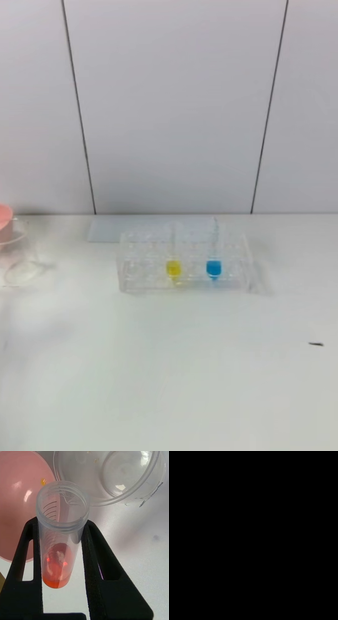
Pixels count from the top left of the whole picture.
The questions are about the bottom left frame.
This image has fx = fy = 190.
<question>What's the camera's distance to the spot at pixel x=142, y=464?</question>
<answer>23.0 centimeters from the camera.</answer>
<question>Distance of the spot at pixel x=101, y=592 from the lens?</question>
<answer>Its depth is about 7.6 centimeters.</answer>
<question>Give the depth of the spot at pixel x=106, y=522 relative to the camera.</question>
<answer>Roughly 25.8 centimeters from the viewpoint.</answer>
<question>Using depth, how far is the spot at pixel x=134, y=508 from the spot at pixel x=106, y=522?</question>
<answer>Roughly 3.8 centimeters in a straight line.</answer>
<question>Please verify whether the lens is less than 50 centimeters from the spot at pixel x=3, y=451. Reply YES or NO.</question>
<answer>YES</answer>
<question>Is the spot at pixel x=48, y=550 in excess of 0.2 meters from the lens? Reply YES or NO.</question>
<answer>NO</answer>
